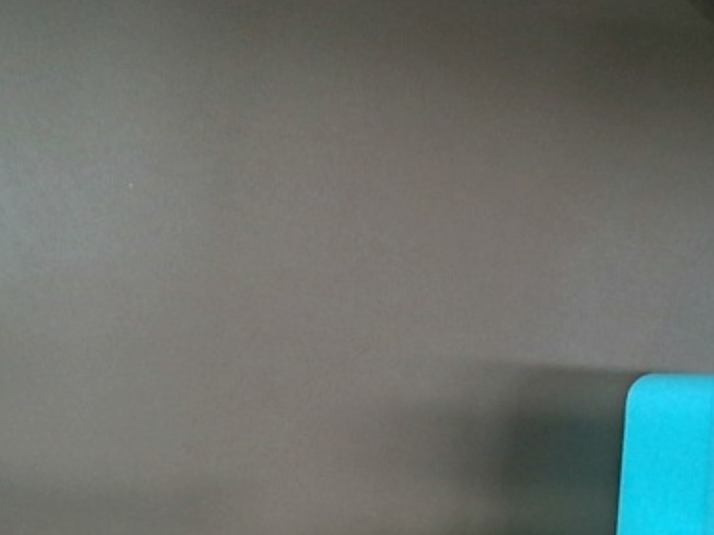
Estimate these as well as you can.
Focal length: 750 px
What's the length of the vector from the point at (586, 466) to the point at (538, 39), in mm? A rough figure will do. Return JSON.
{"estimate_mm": 185}
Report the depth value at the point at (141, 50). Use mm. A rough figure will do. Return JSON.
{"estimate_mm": 313}
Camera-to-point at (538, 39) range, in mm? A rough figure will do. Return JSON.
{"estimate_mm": 322}
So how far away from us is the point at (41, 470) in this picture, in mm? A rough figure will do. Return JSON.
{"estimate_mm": 299}
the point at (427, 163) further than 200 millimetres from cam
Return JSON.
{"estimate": true}
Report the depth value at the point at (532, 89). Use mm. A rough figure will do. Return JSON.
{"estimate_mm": 320}
